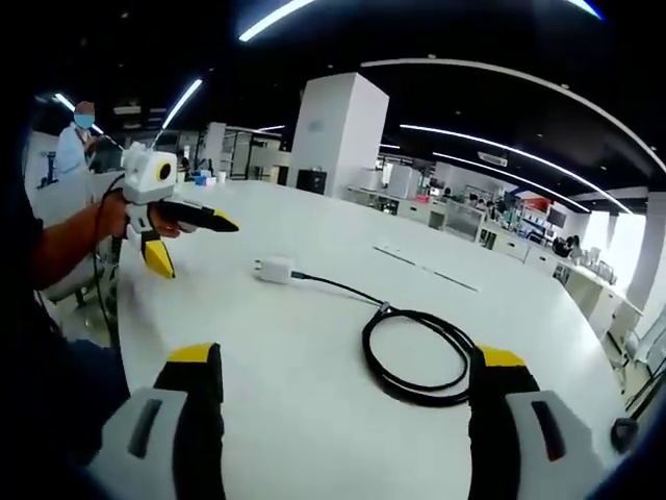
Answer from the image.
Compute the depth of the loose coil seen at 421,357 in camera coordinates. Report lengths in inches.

9.4 in

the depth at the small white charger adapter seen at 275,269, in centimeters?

33.3 cm

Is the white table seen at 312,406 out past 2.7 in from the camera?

yes

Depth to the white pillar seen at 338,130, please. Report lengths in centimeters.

267.0 cm

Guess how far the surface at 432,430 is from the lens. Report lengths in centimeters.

14.2 cm

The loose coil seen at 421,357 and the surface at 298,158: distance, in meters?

3.435 m

